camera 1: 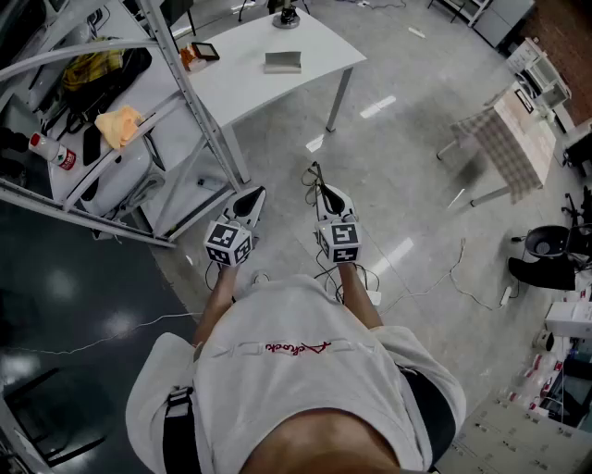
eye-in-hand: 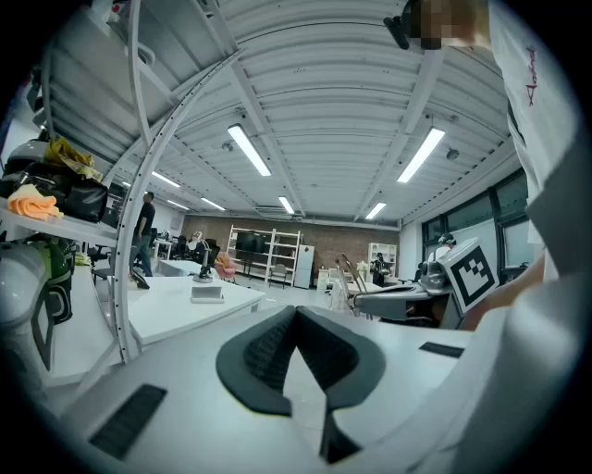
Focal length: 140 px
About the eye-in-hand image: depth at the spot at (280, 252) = 16.3ft
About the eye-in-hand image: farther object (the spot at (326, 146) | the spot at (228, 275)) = the spot at (228, 275)
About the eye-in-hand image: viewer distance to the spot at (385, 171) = 7.0ft
